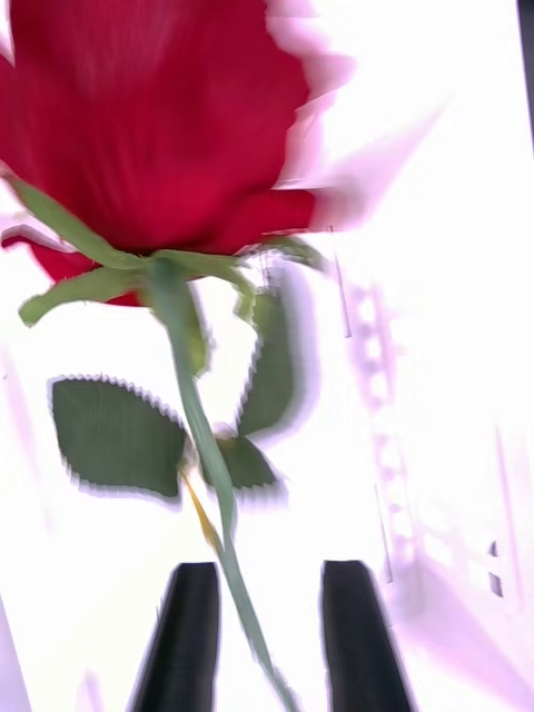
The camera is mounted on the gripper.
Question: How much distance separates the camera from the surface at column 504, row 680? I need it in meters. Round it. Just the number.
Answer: 0.23

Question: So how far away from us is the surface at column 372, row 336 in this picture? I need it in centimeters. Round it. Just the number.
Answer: 29

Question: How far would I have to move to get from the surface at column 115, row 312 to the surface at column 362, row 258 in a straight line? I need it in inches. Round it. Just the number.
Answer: 6

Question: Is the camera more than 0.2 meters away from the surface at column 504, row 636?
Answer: yes

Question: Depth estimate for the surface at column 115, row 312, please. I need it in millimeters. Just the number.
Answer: 249

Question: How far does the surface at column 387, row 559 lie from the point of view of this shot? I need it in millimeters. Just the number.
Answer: 304

